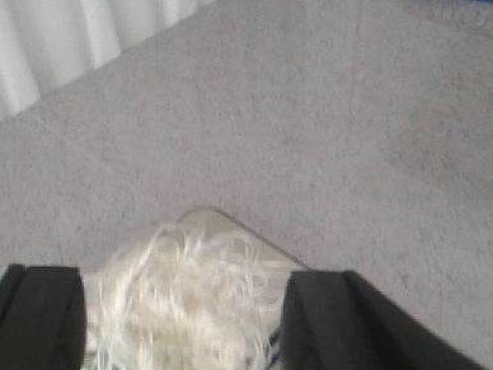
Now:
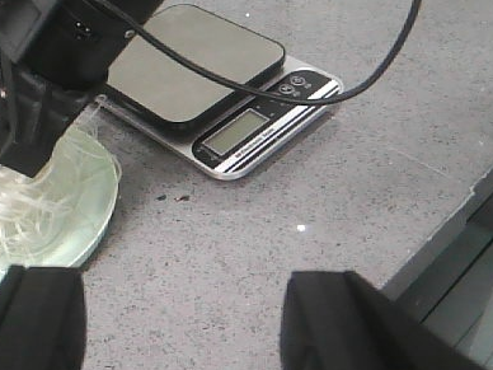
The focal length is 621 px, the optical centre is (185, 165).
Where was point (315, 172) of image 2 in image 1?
out of view
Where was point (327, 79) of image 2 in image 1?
hidden
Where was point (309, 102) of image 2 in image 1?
out of view
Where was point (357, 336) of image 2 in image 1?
on the gripper
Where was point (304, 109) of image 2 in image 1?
hidden
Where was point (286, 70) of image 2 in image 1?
hidden
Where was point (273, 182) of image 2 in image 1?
out of view
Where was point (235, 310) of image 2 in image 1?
out of view
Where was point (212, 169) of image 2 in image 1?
out of view
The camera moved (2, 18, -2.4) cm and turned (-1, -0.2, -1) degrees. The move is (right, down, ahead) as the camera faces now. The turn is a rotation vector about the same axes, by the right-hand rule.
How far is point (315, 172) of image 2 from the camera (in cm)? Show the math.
In image 1: out of view, so can't triangulate
Estimated depth: about 46.5 cm
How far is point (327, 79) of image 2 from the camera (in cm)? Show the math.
In image 1: hidden, so can't triangulate
Estimated depth: about 51.2 cm
